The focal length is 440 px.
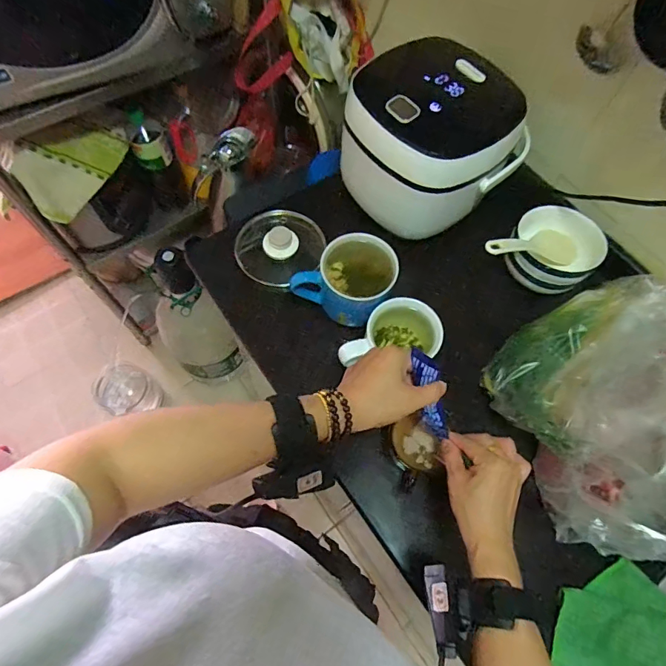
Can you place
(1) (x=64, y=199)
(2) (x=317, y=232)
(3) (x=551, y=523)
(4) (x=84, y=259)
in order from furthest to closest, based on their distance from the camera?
(4) (x=84, y=259)
(1) (x=64, y=199)
(2) (x=317, y=232)
(3) (x=551, y=523)

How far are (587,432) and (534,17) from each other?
566 millimetres

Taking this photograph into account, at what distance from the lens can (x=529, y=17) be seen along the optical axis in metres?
0.62

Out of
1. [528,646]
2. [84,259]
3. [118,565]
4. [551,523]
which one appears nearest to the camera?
[118,565]

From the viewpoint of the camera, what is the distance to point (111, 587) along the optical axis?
0.634 ft

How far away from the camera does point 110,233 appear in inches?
38.54

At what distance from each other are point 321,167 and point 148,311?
72.7 cm

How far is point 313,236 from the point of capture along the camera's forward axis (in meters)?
0.69

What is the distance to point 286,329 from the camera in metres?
0.64

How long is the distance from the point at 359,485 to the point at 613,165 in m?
0.57

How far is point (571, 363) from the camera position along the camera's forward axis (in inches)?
21.65

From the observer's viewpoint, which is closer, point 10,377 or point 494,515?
point 494,515

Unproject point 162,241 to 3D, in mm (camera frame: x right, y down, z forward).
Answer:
(-423, -227, 1090)

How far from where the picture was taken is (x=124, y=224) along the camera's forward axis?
38.87 inches

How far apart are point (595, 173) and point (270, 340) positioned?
53.4 cm

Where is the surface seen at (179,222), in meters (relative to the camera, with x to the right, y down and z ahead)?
(-0.380, -0.274, 1.090)

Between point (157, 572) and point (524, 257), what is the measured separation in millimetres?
611

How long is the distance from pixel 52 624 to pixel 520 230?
66.6cm

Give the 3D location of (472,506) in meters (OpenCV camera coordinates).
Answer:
(0.130, 0.162, 0.410)

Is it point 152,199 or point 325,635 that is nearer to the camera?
point 325,635

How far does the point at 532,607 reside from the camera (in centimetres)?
50.6

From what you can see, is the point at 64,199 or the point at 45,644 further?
the point at 64,199

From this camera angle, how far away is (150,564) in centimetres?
20.7
